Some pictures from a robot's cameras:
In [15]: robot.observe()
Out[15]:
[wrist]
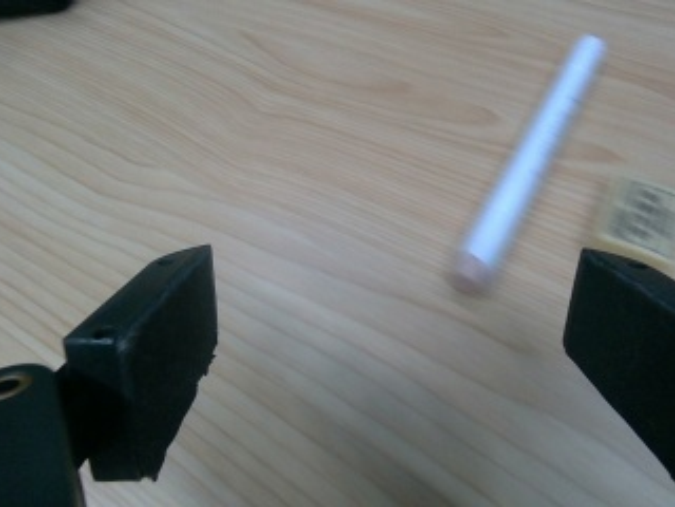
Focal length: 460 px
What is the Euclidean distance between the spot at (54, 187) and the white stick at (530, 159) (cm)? about 18.5 centimetres
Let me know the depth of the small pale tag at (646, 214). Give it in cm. about 14.6 centimetres
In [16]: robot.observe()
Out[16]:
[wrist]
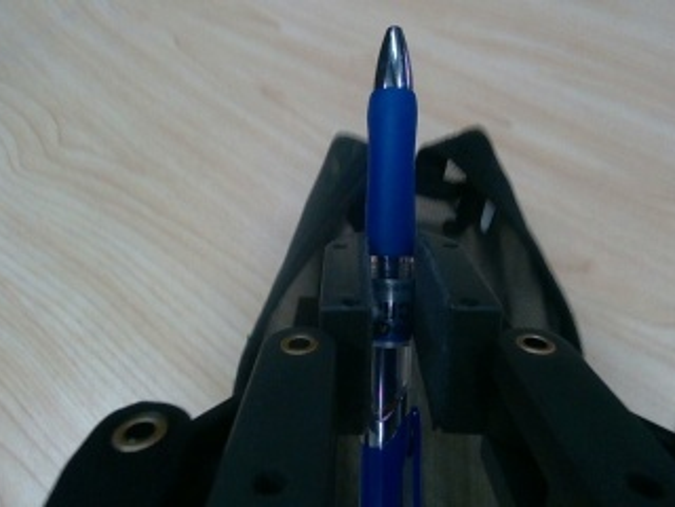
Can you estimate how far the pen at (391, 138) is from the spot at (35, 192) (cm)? about 24.3 centimetres
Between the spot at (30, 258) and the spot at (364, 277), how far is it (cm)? about 22.5 centimetres
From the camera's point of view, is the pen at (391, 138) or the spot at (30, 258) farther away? the spot at (30, 258)
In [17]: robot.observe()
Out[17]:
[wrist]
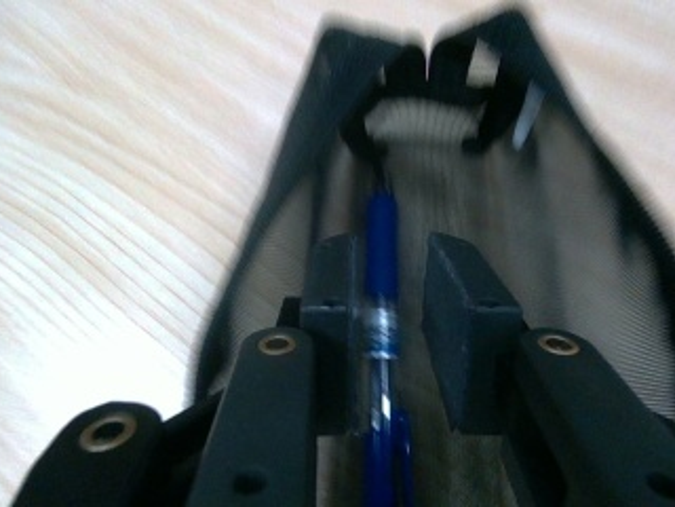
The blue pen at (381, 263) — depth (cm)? about 15.9 centimetres
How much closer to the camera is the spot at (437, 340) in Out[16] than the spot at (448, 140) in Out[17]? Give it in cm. 9.8 centimetres
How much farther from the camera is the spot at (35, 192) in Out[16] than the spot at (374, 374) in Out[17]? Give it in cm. 11.6 centimetres
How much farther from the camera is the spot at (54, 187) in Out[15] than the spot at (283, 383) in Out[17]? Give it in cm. 12.2 centimetres
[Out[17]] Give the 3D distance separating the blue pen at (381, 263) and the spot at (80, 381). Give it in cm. about 11.5 centimetres
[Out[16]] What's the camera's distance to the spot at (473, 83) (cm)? about 27.6 centimetres
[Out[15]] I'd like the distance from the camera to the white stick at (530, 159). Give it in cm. about 16.5 centimetres
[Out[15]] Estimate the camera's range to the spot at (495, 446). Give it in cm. about 12.2 centimetres
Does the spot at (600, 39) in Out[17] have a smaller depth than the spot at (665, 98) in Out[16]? yes
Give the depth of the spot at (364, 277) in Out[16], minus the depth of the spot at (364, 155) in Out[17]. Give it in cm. -9.5 centimetres
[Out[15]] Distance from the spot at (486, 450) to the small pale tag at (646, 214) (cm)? about 9.2 centimetres
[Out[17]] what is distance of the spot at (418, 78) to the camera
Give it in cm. about 14.9 centimetres
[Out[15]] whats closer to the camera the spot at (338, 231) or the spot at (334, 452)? the spot at (334, 452)
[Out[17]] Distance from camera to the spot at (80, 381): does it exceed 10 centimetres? yes
